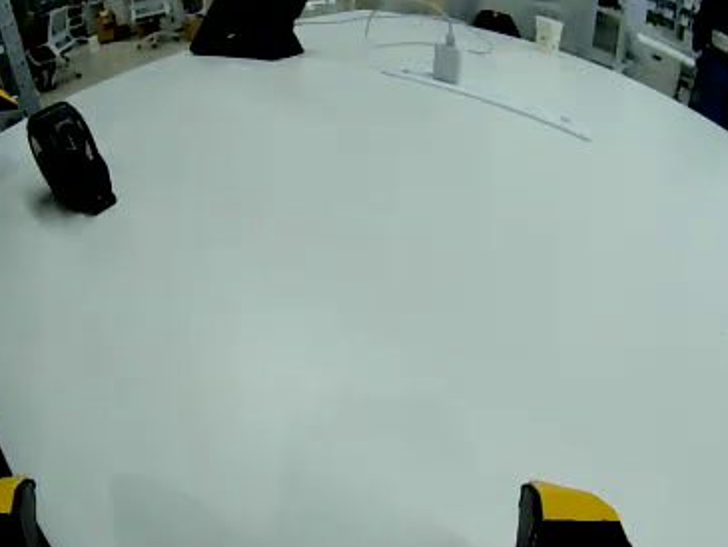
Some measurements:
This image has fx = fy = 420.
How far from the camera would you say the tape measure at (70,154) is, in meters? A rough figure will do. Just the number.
0.27

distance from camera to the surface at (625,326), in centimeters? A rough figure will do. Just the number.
23

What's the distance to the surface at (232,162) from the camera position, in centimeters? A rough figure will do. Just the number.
34

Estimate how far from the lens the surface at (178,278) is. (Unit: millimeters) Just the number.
239

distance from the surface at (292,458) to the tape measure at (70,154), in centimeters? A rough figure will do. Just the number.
29

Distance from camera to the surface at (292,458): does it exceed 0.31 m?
no

